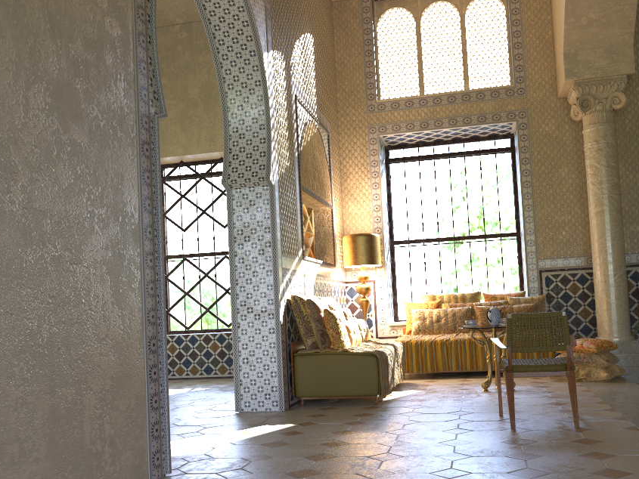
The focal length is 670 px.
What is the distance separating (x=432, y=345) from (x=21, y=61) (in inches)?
368

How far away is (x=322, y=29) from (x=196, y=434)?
29.0 feet

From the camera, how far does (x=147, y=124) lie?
5.86 m

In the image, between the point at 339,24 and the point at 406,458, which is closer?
the point at 406,458

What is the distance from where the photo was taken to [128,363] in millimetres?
5216

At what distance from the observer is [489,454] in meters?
5.75

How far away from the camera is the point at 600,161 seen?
12228 mm

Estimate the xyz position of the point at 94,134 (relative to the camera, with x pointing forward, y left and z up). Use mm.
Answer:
(5023, 1655, 766)

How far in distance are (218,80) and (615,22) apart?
7284 mm

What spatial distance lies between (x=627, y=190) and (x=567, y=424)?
294 inches

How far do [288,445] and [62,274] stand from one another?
316cm

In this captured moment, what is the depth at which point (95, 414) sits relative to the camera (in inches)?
186

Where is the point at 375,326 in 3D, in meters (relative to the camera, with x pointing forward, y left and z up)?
(13.80, -1.16, -1.82)

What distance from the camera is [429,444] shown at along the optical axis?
6.30 meters

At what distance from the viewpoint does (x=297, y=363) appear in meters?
9.39

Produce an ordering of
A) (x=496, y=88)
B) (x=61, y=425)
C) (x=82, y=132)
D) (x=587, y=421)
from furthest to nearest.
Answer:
(x=496, y=88), (x=587, y=421), (x=82, y=132), (x=61, y=425)

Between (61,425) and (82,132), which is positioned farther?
(82,132)

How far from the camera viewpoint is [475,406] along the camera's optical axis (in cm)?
849

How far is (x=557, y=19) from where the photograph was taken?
12.8m

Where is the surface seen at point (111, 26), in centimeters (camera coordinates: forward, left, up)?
(541, 163, 167)

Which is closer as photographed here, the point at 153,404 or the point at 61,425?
the point at 61,425

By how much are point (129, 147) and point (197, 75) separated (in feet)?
33.6

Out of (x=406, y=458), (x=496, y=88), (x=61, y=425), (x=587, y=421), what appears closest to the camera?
(x=61, y=425)
